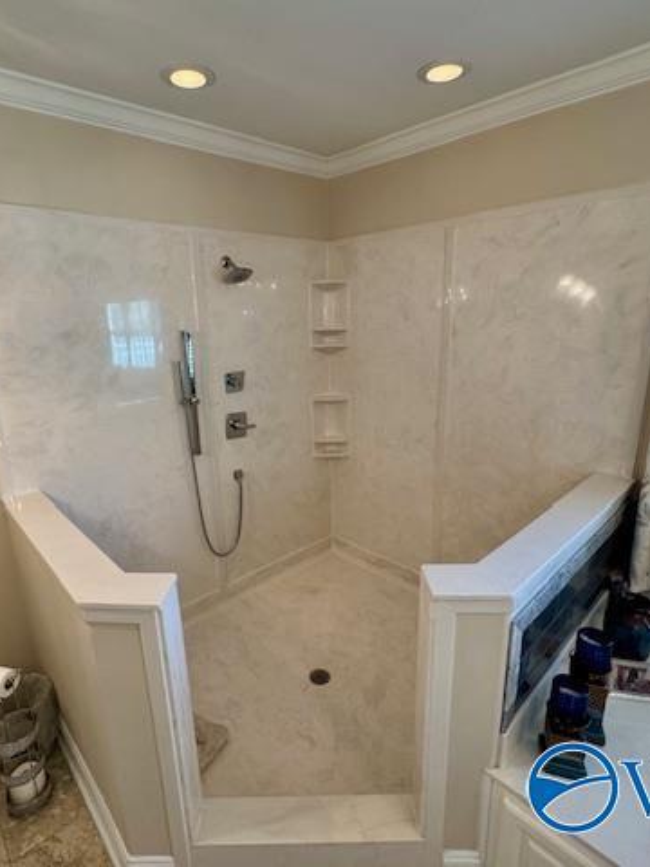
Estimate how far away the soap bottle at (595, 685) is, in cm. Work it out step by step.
Opposite edges: (597, 628), (586, 739)
Real size ≈ 35.8 cm
Apparent size = √((597 − 586)² + (739 − 628)²) = 112 px
Focal length ≈ 450 px
Depth = focal length × real size / apparent size = 450 × 35.8 / 112 = 143.8 cm
